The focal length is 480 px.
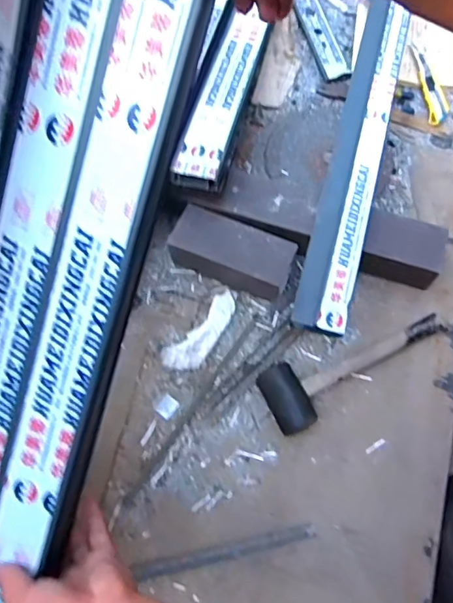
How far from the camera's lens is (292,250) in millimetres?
769

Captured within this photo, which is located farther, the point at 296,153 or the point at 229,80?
the point at 296,153

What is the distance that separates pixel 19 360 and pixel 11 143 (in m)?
0.186

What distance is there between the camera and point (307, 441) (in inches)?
28.96

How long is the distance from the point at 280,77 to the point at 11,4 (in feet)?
2.325

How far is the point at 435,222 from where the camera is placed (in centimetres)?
80.8

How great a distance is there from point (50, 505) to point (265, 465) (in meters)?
0.344

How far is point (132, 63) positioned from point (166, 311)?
499 millimetres

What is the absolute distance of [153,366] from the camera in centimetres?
78.5

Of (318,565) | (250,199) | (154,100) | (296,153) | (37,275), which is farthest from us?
(296,153)

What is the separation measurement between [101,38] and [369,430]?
2.047 ft

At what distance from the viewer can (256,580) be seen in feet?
2.239

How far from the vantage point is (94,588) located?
0.451 meters

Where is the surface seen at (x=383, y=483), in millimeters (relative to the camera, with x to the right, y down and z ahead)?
(226, 259, 703)

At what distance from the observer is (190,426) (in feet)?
2.479

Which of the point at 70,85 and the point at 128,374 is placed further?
the point at 128,374

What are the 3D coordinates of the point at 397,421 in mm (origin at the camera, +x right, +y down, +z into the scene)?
(257, 179, 727)

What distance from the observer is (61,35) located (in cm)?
36.0

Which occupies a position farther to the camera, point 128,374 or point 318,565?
point 128,374

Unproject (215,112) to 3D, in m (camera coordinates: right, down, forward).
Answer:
(-0.018, -0.316, 0.782)

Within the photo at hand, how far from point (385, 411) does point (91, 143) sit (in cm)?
57.7

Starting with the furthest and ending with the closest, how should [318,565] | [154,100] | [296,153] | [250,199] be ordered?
[296,153] > [250,199] > [318,565] > [154,100]

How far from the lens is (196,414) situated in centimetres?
76.2
